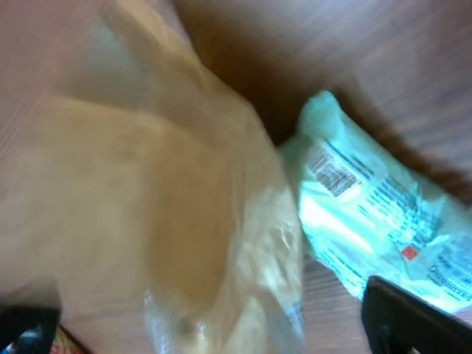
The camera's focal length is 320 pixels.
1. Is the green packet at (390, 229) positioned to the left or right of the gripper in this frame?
Right
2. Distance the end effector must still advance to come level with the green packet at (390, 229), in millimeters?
57mm
